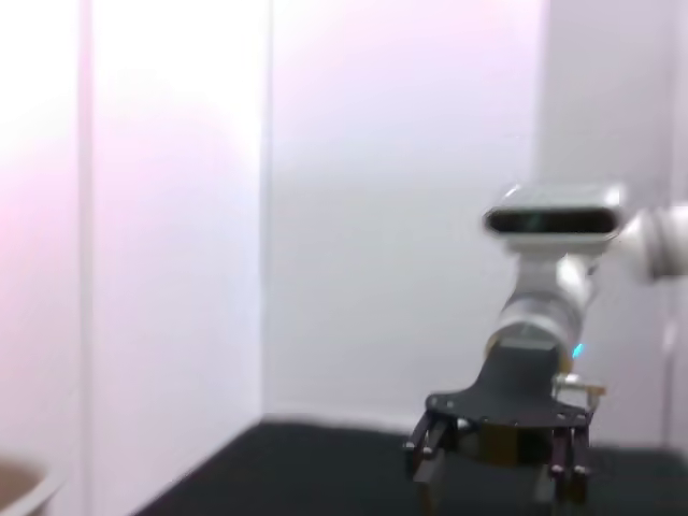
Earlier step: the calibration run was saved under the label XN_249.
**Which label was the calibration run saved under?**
XN_249

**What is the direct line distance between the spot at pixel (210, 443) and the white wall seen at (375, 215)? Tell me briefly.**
roughly 36.7 cm

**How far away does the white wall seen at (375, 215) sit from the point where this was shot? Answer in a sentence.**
Its depth is about 90.3 cm.

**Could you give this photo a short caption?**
Robot gripper above a dark surface

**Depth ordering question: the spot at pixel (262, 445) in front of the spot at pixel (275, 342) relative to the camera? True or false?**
true

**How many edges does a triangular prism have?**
A triangular prism has nine edges.

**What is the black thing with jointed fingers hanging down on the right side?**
It is a robot gripper mounted on the end of an arm.

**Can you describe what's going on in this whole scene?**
A robot arm with a black gripper and a silver sensor-like unit reaches in from the right over a dark surface. Pale panels with a pinkish glow stand behind it, and part of a round, light-rimmed object shows at the lower left.

